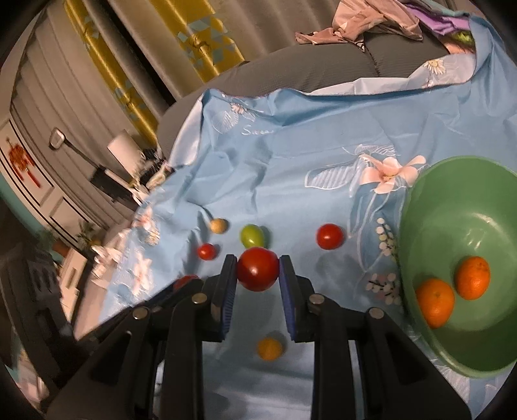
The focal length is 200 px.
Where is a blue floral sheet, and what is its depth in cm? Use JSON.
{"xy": [290, 162], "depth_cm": 35.9}
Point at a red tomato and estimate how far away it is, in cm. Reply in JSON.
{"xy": [257, 264], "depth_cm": 11.9}
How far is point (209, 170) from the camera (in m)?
0.494
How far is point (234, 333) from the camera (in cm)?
20.1
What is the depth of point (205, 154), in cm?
54.1
